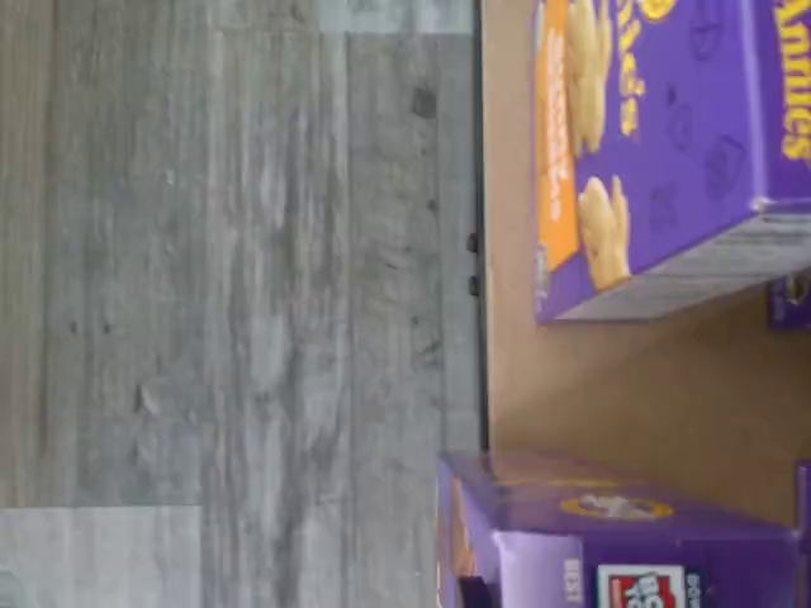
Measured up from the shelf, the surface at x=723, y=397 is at 0.0 cm.
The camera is 33.1 cm above the shelf.
